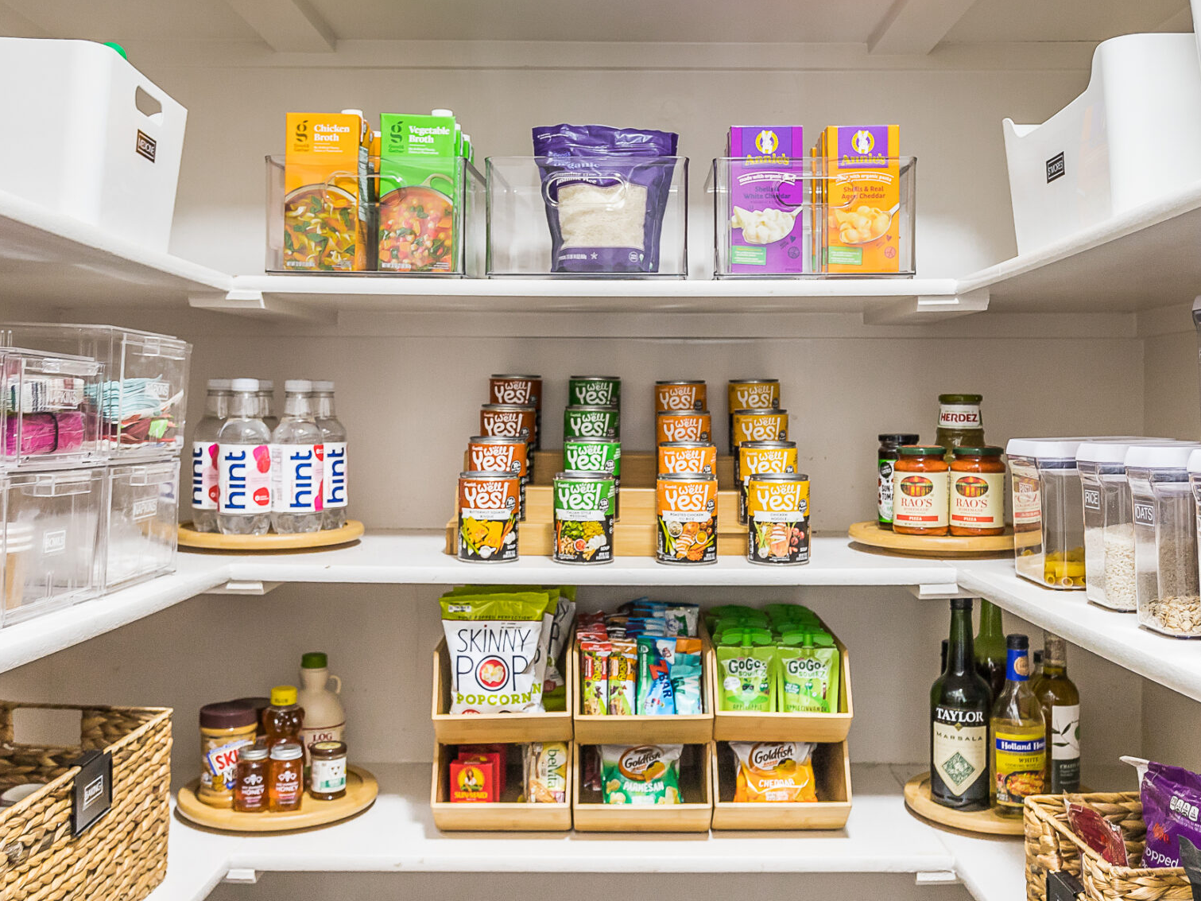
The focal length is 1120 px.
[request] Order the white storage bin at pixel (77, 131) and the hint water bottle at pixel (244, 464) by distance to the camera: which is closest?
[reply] The white storage bin is nearer the lens.
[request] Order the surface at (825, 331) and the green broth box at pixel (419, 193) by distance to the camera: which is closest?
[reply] The green broth box at pixel (419, 193) is nearer the lens.
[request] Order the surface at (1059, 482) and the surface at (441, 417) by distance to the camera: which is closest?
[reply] The surface at (1059, 482) is nearer the lens.
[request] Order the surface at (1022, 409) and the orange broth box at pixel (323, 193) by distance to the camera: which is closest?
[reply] The orange broth box at pixel (323, 193) is nearer the lens.
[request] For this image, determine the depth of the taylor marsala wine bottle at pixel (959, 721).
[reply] 1.42 m, roughly.
